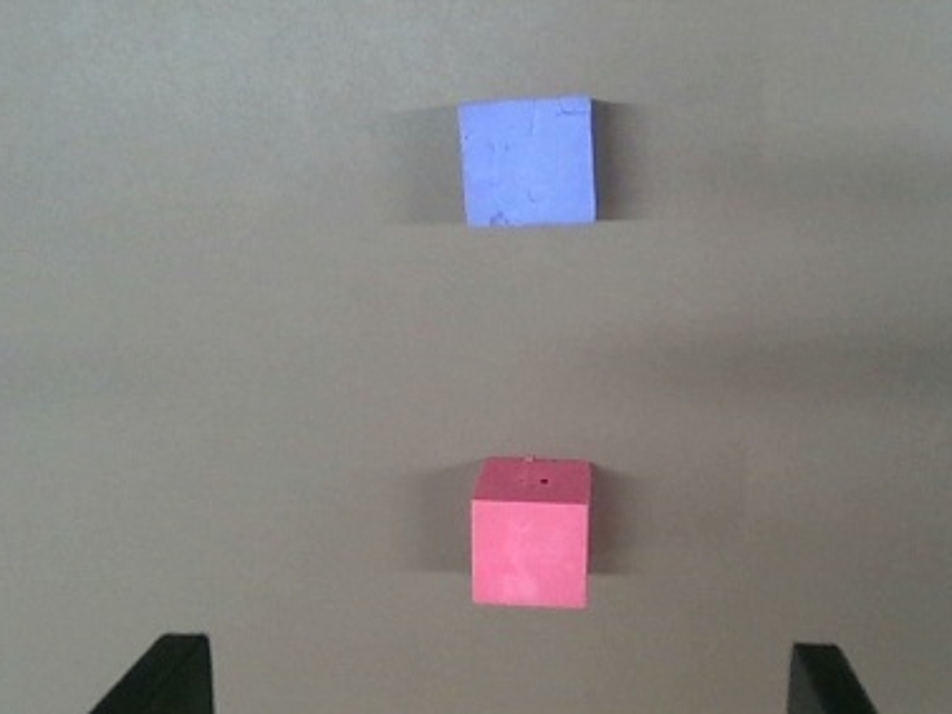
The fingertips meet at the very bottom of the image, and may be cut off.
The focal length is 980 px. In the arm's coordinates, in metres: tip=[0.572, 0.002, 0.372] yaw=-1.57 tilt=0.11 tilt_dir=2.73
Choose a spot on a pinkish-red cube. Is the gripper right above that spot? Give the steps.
Pinkish-red cube: pixel (531, 505)
Going straight down, the gripper lands at: (575, 311)
Gap right in the image ≈ -0.022 m
Gap up in the image ≈ -0.092 m
Image right, in the arm's axes = (cos(yaw), sin(yaw)) = (cos(-1.57), sin(-1.57)) = (0.001, -1.000)
Image up, in the arm's axes = (-sin(yaw), cos(yaw)) = (1.000, 0.001)
Move = gap right · image right + gap up · image up = -0.022 · (0.001, -1.000) + (-0.092) · (1.000, 0.001) = (-0.092, 0.022) m
Target = tip + move = (0.572, 0.002) + (-0.092, 0.022) = (0.480, 0.024) m
Distance to move = √((-0.092)² + 0.022²) = 0.095 m
Lined up (within 0.02 m)? 0.095 ≥ 0.02, so no
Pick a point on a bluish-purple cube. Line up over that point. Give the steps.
Bluish-purple cube: pixel (523, 147)
Going straight down, the gripper lands at: (575, 311)
Gap right in the image ≈ -0.021 m
Gap up in the image ≈ 0.089 m
Image right, in the arm's axes = (cos(yaw), sin(yaw)) = (cos(-1.57), sin(-1.57)) = (0.001, -1.000)
Image up, in the arm's axes = (-sin(yaw), cos(yaw)) = (1.000, 0.001)
Move = gap right · image right + gap up · image up = -0.021 · (0.001, -1.000) + 0.089 · (1.000, 0.001) = (0.089, 0.021) m
Target = tip + move = (0.572, 0.002) + (0.089, 0.021) = (0.661, 0.023) m
Distance to move = √(0.089² + 0.021²) = 0.091 m
Lined up before the move (within 0.02 m)? 0.091 ≥ 0.02, so no
